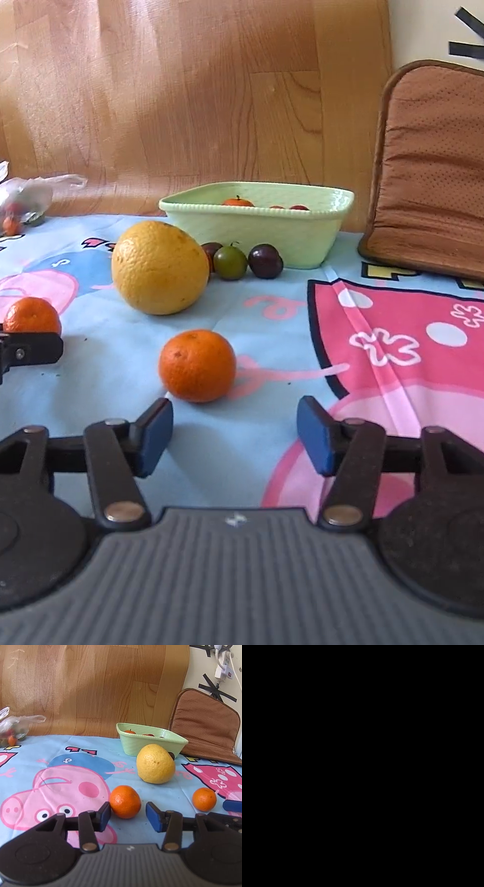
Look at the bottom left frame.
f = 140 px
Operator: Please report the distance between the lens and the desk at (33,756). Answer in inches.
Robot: 10.3 in
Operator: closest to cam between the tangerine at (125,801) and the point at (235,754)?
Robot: The tangerine at (125,801)
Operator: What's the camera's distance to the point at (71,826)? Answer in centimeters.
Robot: 8.9 cm
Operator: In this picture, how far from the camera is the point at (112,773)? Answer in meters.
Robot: 0.237 m
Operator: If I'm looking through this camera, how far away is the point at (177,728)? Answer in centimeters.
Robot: 46.5 cm
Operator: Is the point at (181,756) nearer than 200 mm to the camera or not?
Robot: No
